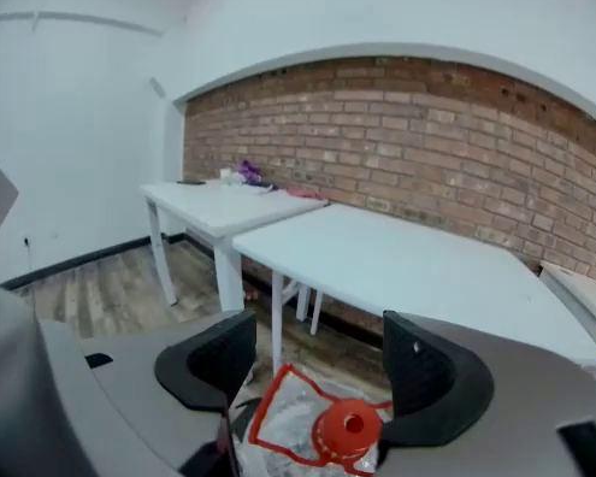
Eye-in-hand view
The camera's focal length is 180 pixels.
<question>Camera distance of the surface at x=271, y=65?
1. 71.3 cm 2. 13.2 cm 3. 23.1 cm 4. 40.6 cm</question>
<answer>1</answer>
<question>What is the distance between the camera and the surface at x=270, y=310?
1. 172.3 cm 2. 375.0 cm 3. 254.2 cm 4. 116.8 cm</question>
<answer>4</answer>
<question>Quick sanity check: the surface at x=154, y=141 more than 70 cm out from the camera?
1. Yes 2. No</question>
<answer>1</answer>
<question>I need to know: is the surface at x=195, y=287 nearer the camera than the surface at x=328, y=89 is?
1. Yes 2. No</question>
<answer>2</answer>
<question>Along the viewing direction, how far away is the surface at x=319, y=217?
1. 17.3 cm 2. 9.3 cm 3. 32.1 cm 4. 59.7 cm</question>
<answer>4</answer>
<question>Compute the depth of the surface at x=253, y=60 in camera coordinates.
1. 43.5 cm 2. 69.9 cm</question>
<answer>2</answer>
<question>If I drew a straight line from the surface at x=195, y=287 to the surface at x=253, y=60, how long would it be?
1. 149.3 cm 2. 222.8 cm 3. 332.6 cm</question>
<answer>1</answer>
